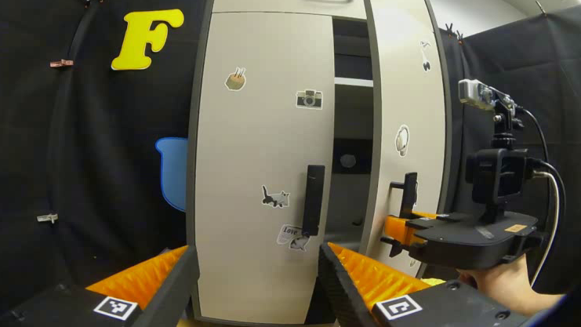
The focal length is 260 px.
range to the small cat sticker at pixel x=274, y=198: 47.2 centimetres
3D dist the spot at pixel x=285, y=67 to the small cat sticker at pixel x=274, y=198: 28.0 centimetres
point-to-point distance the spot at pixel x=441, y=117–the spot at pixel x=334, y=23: 32.6 centimetres
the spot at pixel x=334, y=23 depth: 47.6 centimetres
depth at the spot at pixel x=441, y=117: 45.6 centimetres
